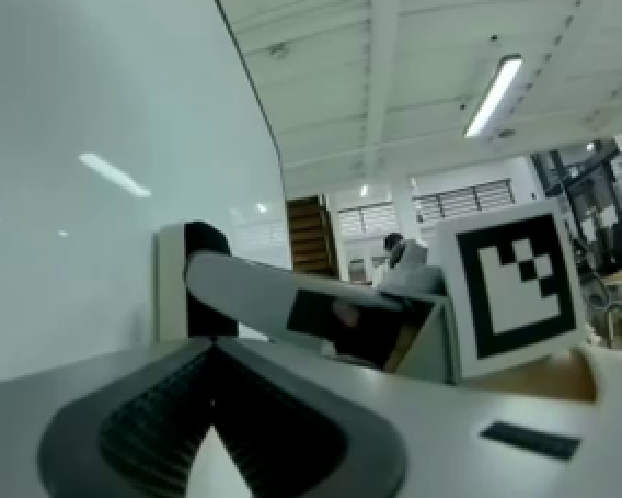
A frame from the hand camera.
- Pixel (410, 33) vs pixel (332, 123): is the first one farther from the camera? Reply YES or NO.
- NO
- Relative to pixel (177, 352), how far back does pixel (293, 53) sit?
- 5.1 feet
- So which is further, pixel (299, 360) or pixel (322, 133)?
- Pixel (322, 133)
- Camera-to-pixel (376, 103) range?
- 7.6 feet
